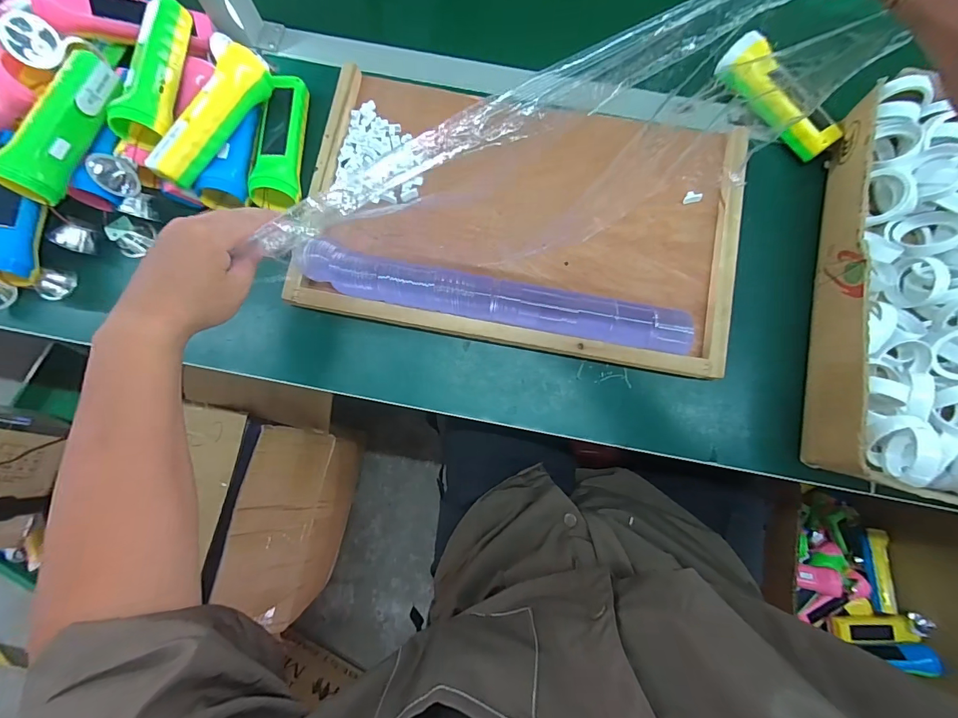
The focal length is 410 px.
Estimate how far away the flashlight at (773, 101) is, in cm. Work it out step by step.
Opposite edges: (730, 46), (830, 146)
Actual span ≈ 16.1 cm
Span in the image = sqrt((830 - 730)^2 + (146 - 46)^2) = 141 px
Distance = focal length * actual span / span in the image = 410 * 16.1 / 141 = 46.8 cm
